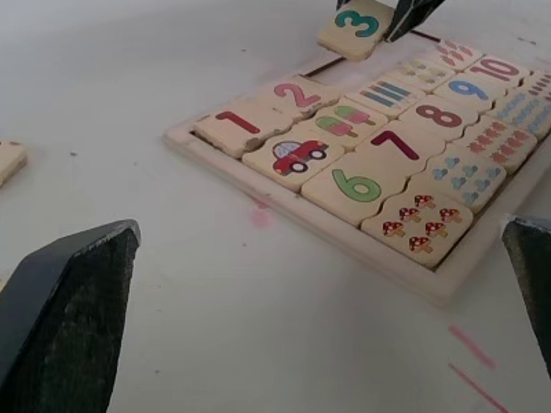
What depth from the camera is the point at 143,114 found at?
0.763 feet

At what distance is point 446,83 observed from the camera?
0.901 feet

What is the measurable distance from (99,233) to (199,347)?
0.229 feet

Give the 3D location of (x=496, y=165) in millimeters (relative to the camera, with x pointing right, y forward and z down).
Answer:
(90, 220, -17)

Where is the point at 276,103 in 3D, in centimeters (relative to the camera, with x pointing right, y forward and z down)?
(0.0, 24.2, -4.6)

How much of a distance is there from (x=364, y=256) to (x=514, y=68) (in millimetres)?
184

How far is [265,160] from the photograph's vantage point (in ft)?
0.68

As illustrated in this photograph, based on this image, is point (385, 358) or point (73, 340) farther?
point (385, 358)

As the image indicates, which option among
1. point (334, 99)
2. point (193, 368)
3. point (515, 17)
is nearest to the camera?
point (193, 368)

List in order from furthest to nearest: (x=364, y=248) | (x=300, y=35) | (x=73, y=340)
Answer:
(x=300, y=35) > (x=364, y=248) > (x=73, y=340)

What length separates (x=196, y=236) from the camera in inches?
7.08

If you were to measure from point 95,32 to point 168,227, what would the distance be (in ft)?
0.54

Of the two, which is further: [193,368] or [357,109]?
[357,109]

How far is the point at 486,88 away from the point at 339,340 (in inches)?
7.08

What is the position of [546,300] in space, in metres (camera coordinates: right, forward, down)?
(0.043, 0.087, 0.015)

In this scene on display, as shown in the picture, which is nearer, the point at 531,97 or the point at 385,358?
the point at 385,358

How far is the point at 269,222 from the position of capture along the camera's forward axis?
0.19 metres

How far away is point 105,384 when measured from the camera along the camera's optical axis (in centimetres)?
8.4

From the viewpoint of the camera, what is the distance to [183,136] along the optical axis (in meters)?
0.22

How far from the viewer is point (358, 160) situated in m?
0.21

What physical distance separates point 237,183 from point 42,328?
141mm

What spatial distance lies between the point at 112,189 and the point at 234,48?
130 millimetres

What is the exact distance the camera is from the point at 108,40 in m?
0.28
